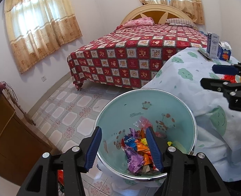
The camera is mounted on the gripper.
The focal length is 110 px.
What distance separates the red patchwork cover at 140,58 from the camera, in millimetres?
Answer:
It's 782 mm away.
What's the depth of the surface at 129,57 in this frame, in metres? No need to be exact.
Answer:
Its depth is about 0.82 m.
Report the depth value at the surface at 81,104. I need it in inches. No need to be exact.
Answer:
Around 50 in.
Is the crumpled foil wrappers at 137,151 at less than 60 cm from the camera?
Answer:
Yes.
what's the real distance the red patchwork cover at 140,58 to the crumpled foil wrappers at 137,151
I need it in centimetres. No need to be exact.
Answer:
Just about 70 cm.
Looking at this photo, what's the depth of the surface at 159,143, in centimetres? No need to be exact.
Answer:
About 8 cm.
